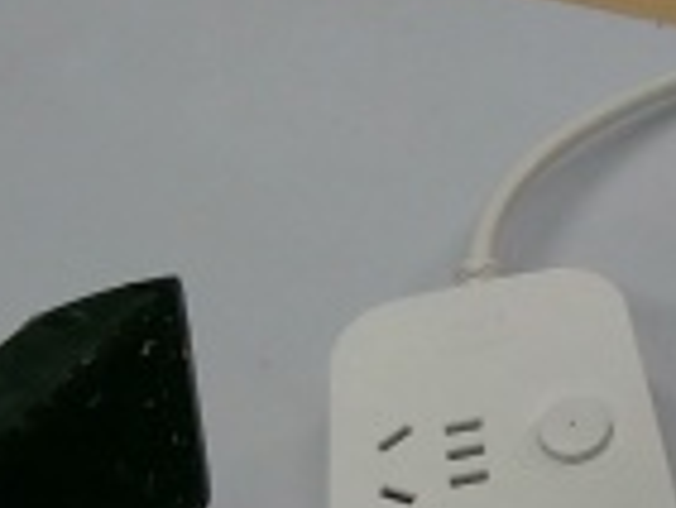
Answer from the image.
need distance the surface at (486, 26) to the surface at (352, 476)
218 mm

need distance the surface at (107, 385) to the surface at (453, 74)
291 mm

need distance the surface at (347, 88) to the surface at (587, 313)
172 mm

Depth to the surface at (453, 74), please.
364 mm

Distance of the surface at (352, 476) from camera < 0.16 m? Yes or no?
No

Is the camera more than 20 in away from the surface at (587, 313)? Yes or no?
No

